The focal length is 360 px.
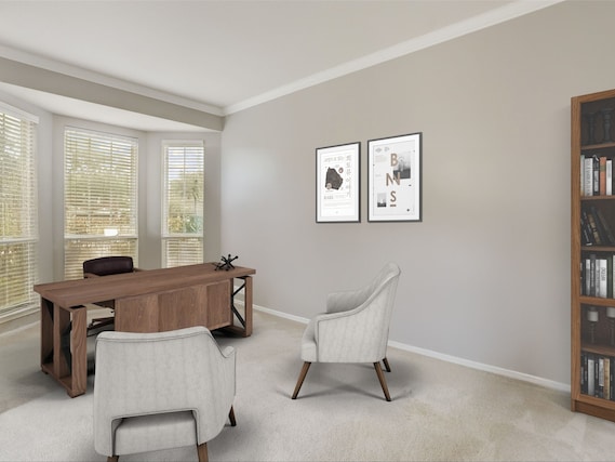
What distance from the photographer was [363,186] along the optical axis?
12.1ft

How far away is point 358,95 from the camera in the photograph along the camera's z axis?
3682 mm

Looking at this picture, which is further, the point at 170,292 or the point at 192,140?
the point at 192,140

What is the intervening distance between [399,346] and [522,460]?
1.63 meters

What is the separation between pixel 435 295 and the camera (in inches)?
125

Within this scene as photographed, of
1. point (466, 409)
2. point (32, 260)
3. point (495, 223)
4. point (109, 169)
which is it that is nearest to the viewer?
point (466, 409)

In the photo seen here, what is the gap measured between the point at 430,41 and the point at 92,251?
16.3ft

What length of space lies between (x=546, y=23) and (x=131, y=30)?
10.8 ft

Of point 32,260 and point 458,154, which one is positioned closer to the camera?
point 458,154

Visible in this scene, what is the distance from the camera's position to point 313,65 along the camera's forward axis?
3769 millimetres

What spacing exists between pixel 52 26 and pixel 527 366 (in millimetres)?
4719

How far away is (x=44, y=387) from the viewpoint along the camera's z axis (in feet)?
8.54

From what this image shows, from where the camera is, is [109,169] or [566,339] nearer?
[566,339]

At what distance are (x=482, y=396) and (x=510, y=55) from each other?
253cm

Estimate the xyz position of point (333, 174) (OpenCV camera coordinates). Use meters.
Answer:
(0.29, -0.62, 3.92)

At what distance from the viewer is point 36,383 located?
8.74ft

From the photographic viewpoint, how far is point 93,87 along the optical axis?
158 inches

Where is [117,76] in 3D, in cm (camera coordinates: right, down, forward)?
(-216, -176, 407)

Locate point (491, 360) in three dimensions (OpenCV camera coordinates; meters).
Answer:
(1.49, 1.05, 2.87)

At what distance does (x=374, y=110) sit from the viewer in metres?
3.55

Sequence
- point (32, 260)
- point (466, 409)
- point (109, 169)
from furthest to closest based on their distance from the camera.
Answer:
point (109, 169) > point (32, 260) > point (466, 409)

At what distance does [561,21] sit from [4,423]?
14.7 ft

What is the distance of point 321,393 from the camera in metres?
2.51
